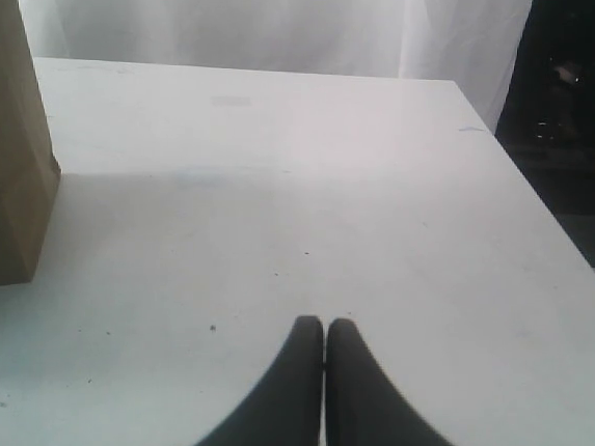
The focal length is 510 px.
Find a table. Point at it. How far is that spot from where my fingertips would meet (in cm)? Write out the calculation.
Where the fingertips would meet: at (322, 355), depth ~ 12.0 cm
Table: at (305, 179), depth ~ 50.1 cm
Forward = object depth - fingertip depth = 50.1 - 12.0 = 38.1 cm
Right of the fingertips ~ -1.9 cm
Down from the fingertips ~ -7.1 cm
Total distance = sqrt(forward**2 + right**2 + down**2) = sqrt(38.1**2 + (-1.9)**2 + (-7.1)**2) = 38.8 cm
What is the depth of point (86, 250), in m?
0.390
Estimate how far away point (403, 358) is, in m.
0.330
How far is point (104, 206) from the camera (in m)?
0.437
